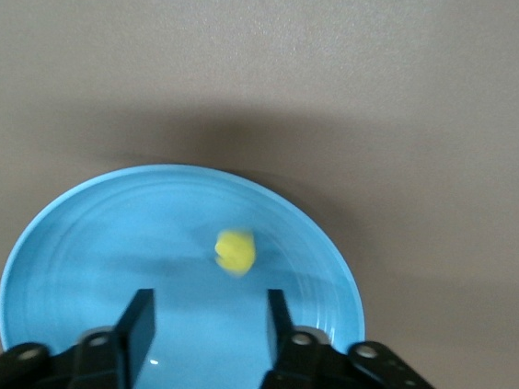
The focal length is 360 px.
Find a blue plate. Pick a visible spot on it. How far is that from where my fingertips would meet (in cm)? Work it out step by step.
Where the fingertips would meet: pixel (209, 307), depth ≈ 16.4 cm
Blue plate: pixel (140, 227), depth ≈ 19.5 cm
Forward = object depth − fingertip depth = 19.5 − 16.4 = 3.1 cm
Right of the fingertips ≈ -4.0 cm
Down from the fingertips ≈ -3.2 cm
Total distance = √(forward² + right² + down²) = √(3.1² + (-4.0)² + (-3.2)²) = 6.0 cm
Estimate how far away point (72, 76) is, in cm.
18.3
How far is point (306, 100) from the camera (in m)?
0.181
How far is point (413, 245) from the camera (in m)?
0.199
